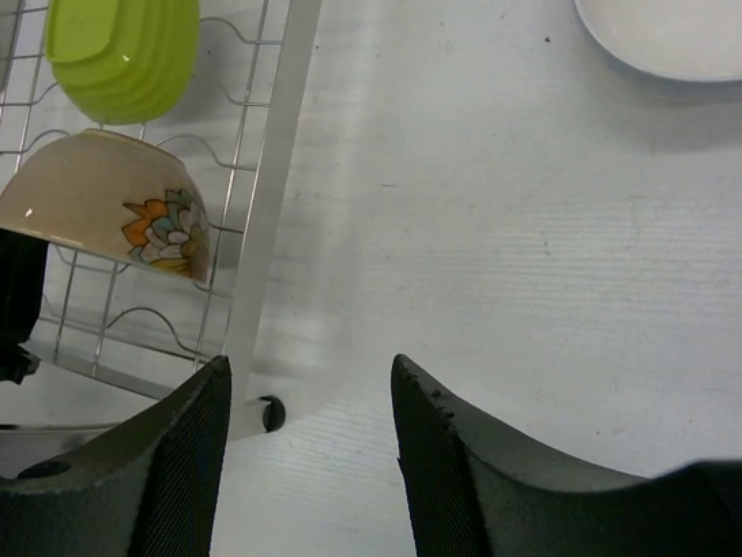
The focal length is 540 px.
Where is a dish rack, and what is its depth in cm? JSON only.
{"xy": [135, 328], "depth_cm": 40.4}
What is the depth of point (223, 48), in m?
0.388
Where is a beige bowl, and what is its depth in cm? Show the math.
Pixel: (102, 192)
Opposite edges: (19, 171), (207, 221)
Size in the image = sqrt((207 - 19)^2 + (221 - 171)^2) = 195 px
Physical size: about 8.4 cm
Depth = focal length * physical size / size in the image = 540 * 8.4 / 195 = 23.3 cm
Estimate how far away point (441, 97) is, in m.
0.314
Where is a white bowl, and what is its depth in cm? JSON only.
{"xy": [665, 11], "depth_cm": 26.6}
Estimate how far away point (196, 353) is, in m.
0.377
